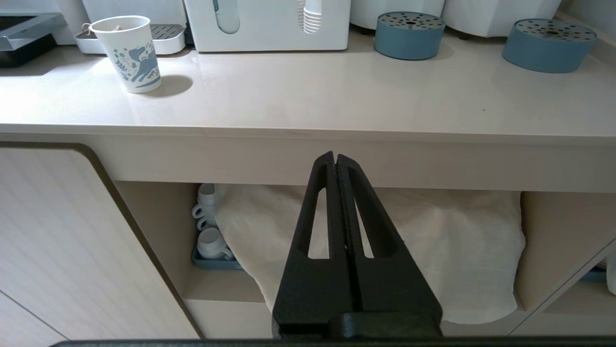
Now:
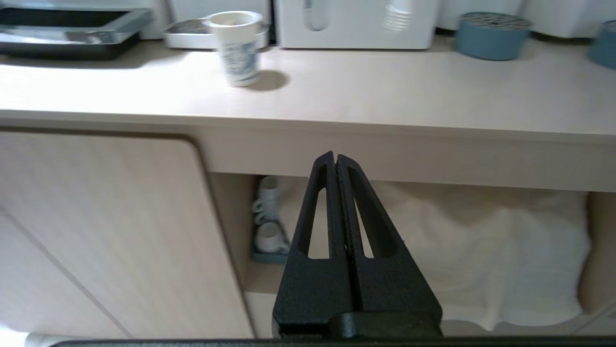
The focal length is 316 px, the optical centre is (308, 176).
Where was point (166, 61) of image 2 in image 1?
[75, 68]
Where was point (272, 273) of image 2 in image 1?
[215, 280]
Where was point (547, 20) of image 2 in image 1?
[467, 19]
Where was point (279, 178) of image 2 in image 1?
[212, 184]
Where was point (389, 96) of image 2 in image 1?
[288, 99]
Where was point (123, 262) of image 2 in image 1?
[51, 274]
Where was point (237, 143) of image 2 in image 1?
[132, 152]
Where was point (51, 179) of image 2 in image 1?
out of view
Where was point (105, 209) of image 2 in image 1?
[14, 221]
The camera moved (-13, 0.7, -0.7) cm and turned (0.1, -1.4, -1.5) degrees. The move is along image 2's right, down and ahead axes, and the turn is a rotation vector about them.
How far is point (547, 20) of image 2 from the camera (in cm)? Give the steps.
In image 1: (467, 19)
Lens distortion: small
Corrected for the turn = (467, 19) rotated by (-0.1, 1.4, 1.5) degrees = (481, 22)
Disparity in x = 481 - 547 = -66 px
Pixels from centre = 481 - 308 = 173 px
Depth = (focal length * move right - pixels from centre * move ahead) / disparity = (316 * (-13) - 173 * (-0.7)) / (-66) = (-4108 - (-121.1)) / (-66) = -3986.9 / (-66) = 60.4 cm
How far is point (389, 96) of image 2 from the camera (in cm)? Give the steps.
In image 1: (288, 99)
Lens distortion: small
Corrected for the turn = (288, 99) rotated by (-0.1, 1.4, 1.5) degrees = (298, 99)
Disparity in x = 298 - 389 = -91 px
Pixels from centre = 298 - 308 = -10 px
Depth = (focal length * move right - pixels from centre * move ahead) / disparity = (316 * (-13) - (-10) * (-0.7)) / (-91) = (-4108 - 7) / (-91) = -4115 / (-91) = 45.2 cm
